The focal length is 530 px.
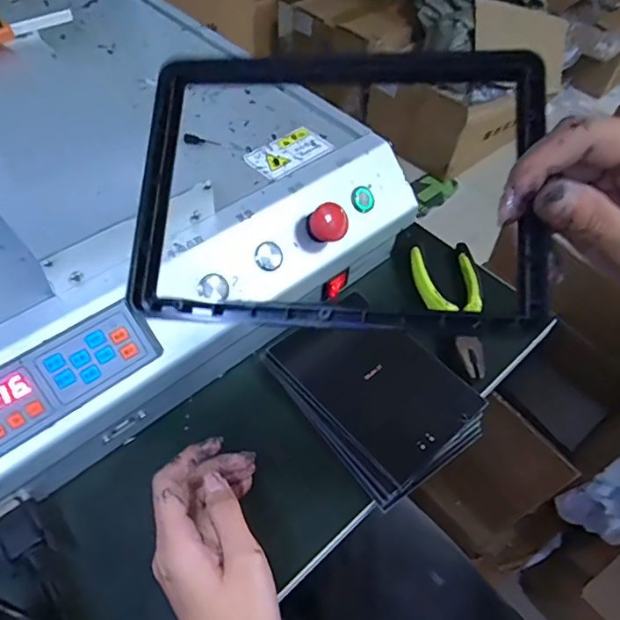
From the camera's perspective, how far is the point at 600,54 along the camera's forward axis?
2.083m

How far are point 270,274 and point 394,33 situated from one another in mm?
1871

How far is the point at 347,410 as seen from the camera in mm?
394

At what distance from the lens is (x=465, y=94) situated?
1.852m

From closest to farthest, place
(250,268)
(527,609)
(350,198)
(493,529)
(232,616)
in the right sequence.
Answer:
(232,616), (250,268), (350,198), (493,529), (527,609)

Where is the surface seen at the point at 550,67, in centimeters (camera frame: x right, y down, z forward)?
(90.5, -91.5, 199.5)

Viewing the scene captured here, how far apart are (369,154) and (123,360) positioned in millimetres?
255

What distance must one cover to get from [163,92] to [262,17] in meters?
2.062

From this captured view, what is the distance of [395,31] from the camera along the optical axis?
1.949 m

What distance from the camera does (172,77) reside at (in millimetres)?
236

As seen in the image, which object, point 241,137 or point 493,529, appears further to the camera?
point 493,529

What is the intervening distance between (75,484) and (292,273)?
217 mm

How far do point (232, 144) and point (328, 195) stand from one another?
92mm

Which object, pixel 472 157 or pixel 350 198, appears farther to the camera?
pixel 472 157

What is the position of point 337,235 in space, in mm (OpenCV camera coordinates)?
(21, -56, 398)

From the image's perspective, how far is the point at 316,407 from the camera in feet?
1.318

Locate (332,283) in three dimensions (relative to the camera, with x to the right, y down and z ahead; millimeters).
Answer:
(20, -24, 467)

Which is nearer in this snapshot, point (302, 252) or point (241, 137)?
point (302, 252)

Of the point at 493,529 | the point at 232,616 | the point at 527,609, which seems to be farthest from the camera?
the point at 527,609

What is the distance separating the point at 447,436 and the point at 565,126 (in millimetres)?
258

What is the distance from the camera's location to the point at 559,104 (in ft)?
7.016

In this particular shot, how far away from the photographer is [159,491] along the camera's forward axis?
30.7 centimetres

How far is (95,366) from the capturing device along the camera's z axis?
31.9 centimetres
